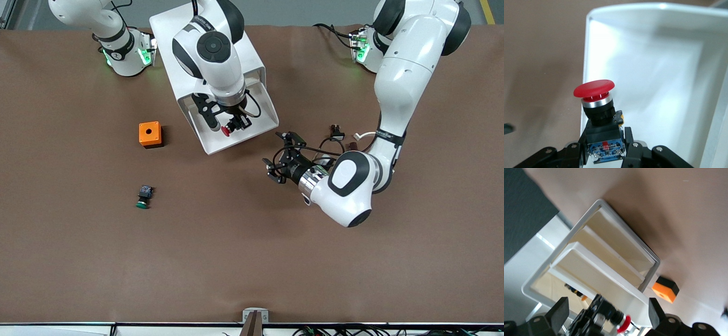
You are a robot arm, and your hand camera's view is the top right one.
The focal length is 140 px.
est. length of the red button at <594, 89>: 3.9 cm
the red button at <594, 89> depth estimate: 12.6 cm
